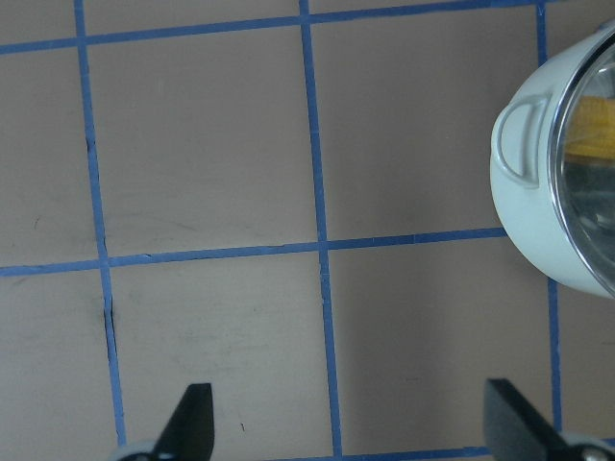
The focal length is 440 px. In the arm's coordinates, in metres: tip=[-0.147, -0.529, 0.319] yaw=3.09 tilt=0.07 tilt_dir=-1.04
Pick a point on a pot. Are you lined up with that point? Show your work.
Pot: at (525, 193)
Going straight down, the gripper lands at: (334, 272)
Gap right in the image ≈ 0.157 m
Gap up in the image ≈ 0.078 m
Image right, in the arm's axes = (cos(yaw), sin(yaw)) = (cos(3.09), sin(3.09)) = (-0.999, 0.052)
Image up, in the arm's axes = (-sin(yaw), cos(yaw)) = (-0.052, -0.999)
Move = gap right × image right + gap up × image up = 0.157 × (-0.999, 0.052) + 0.078 × (-0.052, -0.999) = (-0.161, -0.070) m
Goal = tip + move = (-0.147, -0.529) + (-0.161, -0.070) = (-0.308, -0.599) m
Length of the move = √((-0.161)² + (-0.070)²) = 0.176 m
Lined up (within 0.02 m)? 0.176 ≥ 0.02, so no
